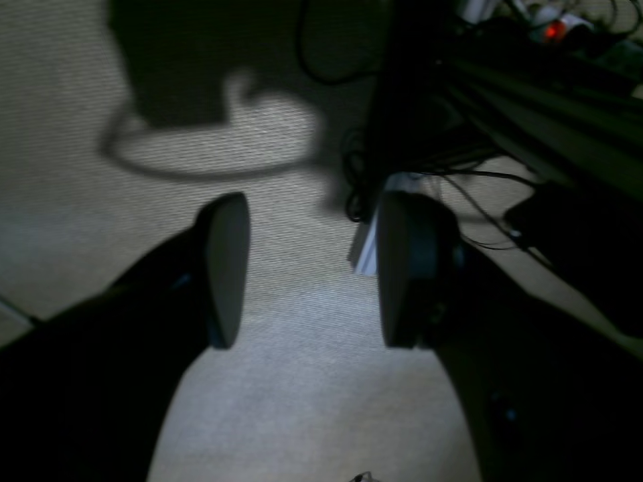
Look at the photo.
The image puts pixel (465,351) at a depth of 8.3 cm.
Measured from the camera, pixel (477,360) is 7.8 cm away.
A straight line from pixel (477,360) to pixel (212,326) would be 6.4 cm long.
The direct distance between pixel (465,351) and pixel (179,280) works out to 6.6 cm.
